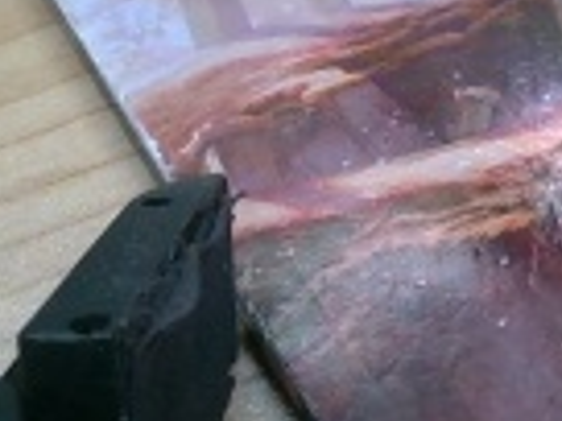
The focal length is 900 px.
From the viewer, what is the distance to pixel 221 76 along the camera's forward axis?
0.404 ft

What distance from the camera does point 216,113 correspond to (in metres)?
0.118

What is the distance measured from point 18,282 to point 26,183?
16 mm

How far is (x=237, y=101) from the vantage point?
12.0cm

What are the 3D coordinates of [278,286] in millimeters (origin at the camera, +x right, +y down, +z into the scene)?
(0, 8, 100)

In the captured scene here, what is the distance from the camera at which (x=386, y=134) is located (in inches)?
4.56

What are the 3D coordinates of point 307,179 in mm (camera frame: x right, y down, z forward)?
(4, -4, 110)

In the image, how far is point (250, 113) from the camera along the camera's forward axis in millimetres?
118

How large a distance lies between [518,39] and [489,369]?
0.185 ft

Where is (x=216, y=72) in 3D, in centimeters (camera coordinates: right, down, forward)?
(-0.8, -1.9, 12.4)

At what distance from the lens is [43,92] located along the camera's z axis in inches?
5.38

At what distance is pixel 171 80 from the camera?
126 mm

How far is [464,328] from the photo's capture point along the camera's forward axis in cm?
9.6

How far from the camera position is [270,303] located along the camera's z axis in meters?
0.099
